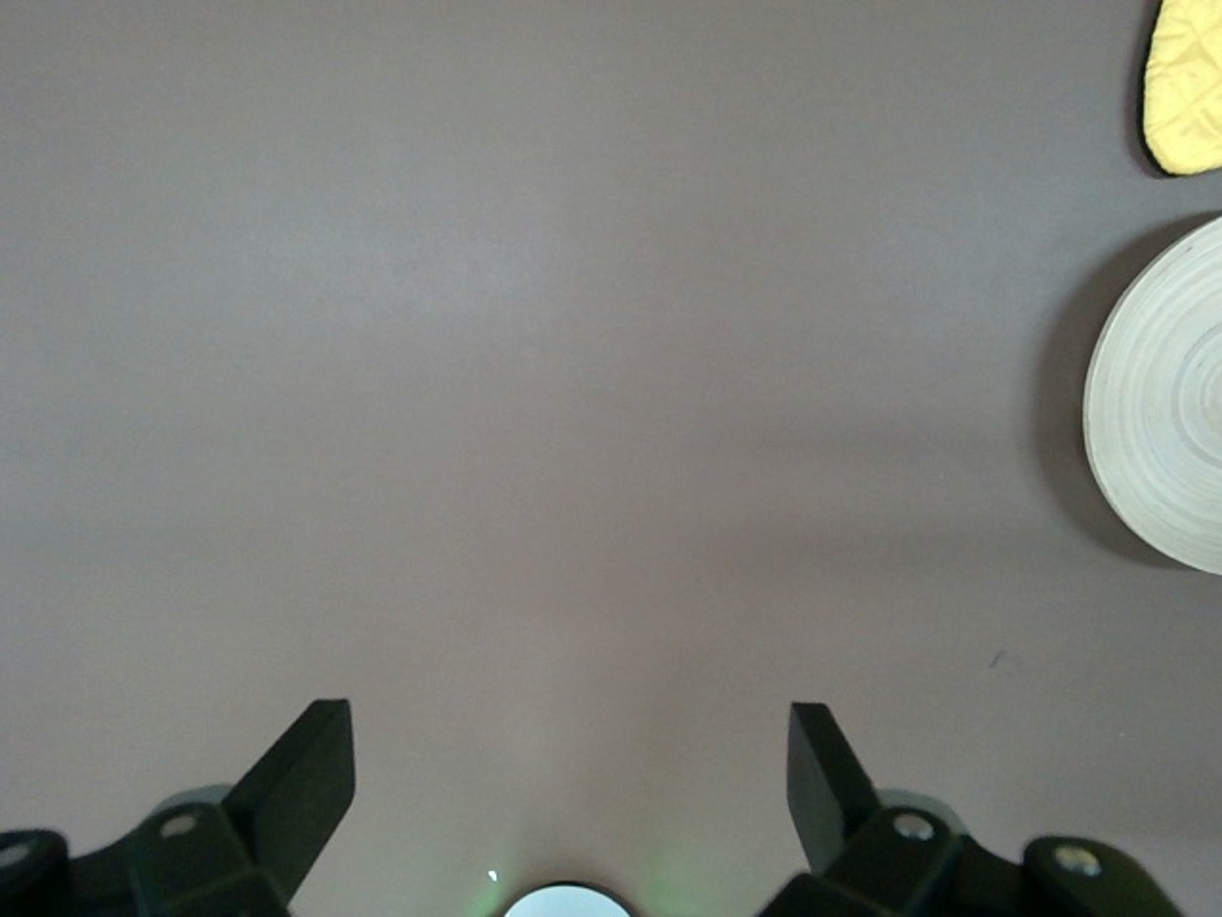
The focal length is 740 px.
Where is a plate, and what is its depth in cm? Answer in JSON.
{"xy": [1152, 405], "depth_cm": 59.4}
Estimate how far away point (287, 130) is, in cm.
60.6
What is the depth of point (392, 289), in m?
0.62
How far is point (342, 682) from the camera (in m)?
0.69
